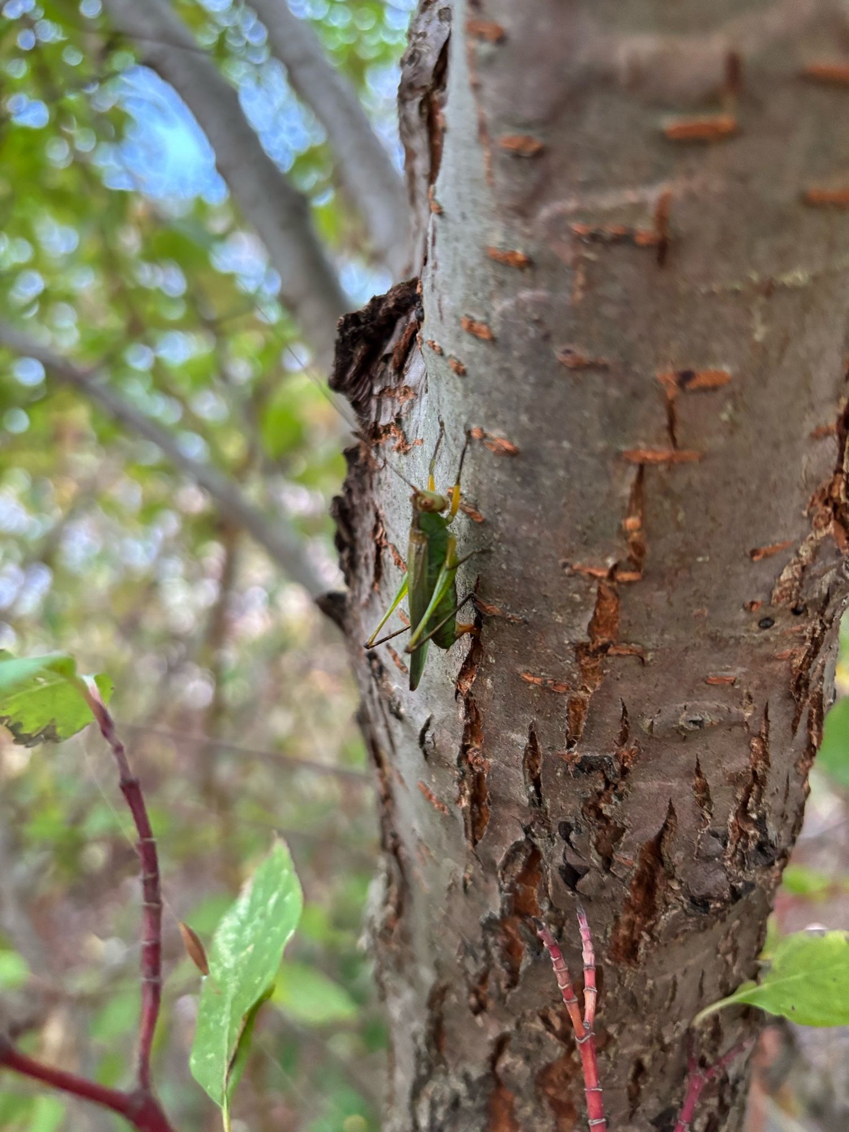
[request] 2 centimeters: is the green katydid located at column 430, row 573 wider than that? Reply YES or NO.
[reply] NO
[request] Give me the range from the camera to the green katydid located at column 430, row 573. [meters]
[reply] 0.145 meters
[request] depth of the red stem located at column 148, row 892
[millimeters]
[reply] 141 millimeters
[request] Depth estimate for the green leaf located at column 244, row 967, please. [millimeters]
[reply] 154 millimeters
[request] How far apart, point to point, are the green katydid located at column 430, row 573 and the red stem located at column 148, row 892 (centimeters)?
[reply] 6.8 centimeters
